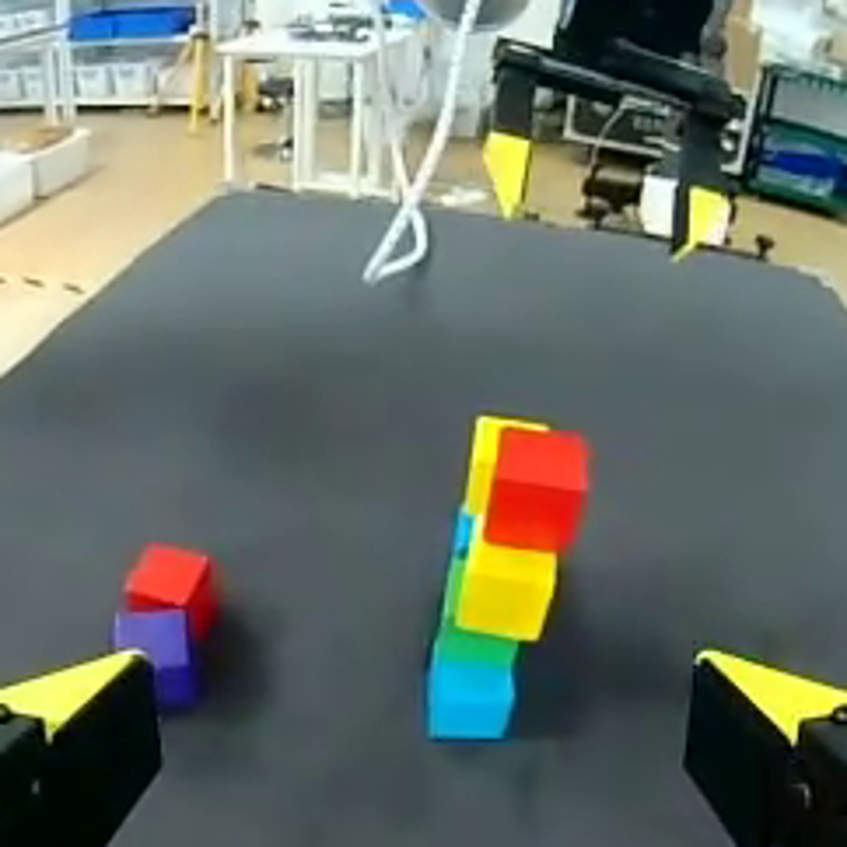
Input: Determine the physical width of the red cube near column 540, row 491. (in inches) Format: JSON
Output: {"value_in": 1.3}
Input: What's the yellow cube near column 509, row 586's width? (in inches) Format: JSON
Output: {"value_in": 1.2}
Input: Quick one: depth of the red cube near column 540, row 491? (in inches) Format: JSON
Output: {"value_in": 9.3}
